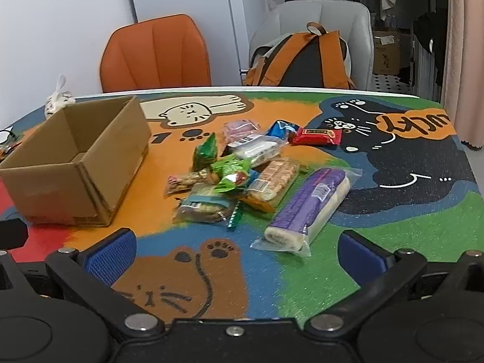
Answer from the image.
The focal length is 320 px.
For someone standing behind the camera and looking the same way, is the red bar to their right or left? Right
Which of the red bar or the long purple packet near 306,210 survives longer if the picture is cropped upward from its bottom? The red bar
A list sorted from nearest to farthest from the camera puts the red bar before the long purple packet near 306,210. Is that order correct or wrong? Wrong
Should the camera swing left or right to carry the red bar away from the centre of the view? Left
